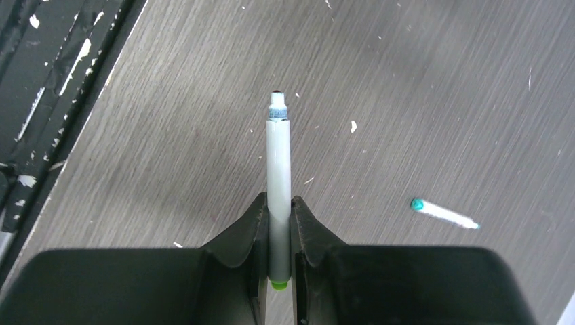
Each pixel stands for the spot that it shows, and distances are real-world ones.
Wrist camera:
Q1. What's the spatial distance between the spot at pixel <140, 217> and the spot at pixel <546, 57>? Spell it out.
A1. four hundred sixty-six millimetres

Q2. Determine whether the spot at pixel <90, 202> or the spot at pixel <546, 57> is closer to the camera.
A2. the spot at pixel <90, 202>

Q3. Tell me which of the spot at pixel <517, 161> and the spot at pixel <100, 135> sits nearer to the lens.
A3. the spot at pixel <100, 135>

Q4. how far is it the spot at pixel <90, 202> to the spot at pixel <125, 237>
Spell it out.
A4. thirty-six millimetres

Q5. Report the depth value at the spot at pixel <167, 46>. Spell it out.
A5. two hundred seven millimetres

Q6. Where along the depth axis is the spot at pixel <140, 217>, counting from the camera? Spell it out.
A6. two hundred twenty-four millimetres

